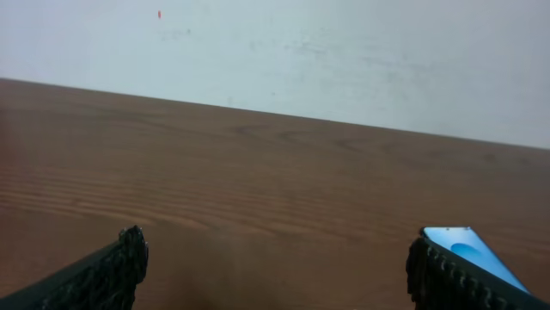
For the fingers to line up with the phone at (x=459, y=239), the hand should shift 23 centimetres right.
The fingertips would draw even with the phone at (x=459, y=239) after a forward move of 19 centimetres.
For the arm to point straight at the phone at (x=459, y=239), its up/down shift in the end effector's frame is 17 centimetres down.
